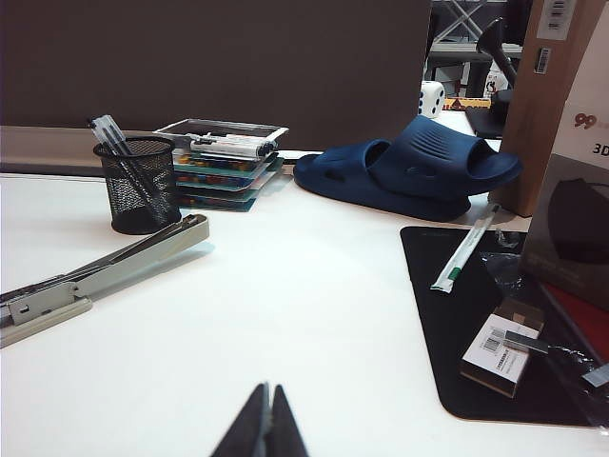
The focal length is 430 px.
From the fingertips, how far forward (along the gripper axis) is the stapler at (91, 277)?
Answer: 0.244 meters
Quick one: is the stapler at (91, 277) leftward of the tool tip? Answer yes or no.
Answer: yes
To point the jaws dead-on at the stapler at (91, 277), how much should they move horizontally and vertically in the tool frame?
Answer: left 0.193 meters, down 0.162 meters
